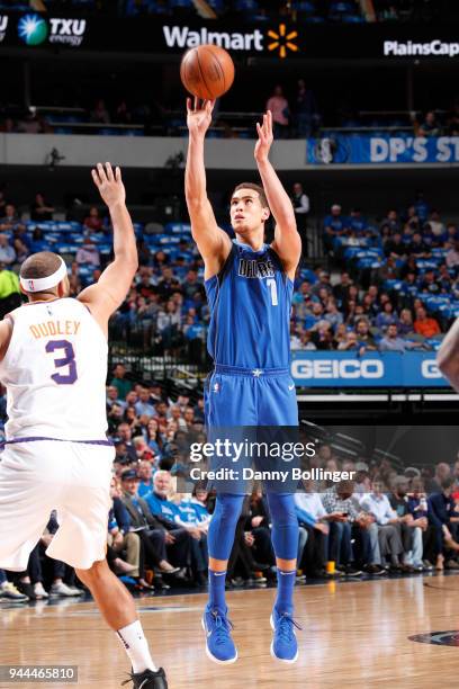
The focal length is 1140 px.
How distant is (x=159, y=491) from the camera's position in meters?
13.7

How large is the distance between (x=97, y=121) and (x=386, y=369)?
462 inches

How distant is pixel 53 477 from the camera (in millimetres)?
5836

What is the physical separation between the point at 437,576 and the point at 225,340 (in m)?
8.69

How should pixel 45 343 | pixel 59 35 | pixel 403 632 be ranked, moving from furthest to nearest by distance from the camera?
1. pixel 59 35
2. pixel 403 632
3. pixel 45 343

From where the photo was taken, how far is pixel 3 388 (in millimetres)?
17359

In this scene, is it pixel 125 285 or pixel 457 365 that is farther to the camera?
pixel 125 285

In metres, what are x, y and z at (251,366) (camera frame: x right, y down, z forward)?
(0.14, 0.14, 7.21)

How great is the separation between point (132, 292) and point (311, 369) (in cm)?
389

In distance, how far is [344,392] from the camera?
19.2 m

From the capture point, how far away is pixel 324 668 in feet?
25.0

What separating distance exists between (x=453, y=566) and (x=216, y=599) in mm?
9863

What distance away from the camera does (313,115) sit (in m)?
27.9

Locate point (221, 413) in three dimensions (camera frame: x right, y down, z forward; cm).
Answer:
(-5, 43, 713)

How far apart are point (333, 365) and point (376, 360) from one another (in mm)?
748

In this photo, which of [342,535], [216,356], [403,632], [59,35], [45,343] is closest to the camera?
[45,343]

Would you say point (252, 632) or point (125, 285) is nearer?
point (125, 285)

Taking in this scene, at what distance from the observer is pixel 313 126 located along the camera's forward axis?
27.6m

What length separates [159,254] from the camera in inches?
912

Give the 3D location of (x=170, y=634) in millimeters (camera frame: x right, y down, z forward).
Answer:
(-495, 2430, 9578)

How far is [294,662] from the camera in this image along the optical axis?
7820 millimetres

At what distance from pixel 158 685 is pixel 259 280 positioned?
2.57 metres

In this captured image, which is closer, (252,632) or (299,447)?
(299,447)
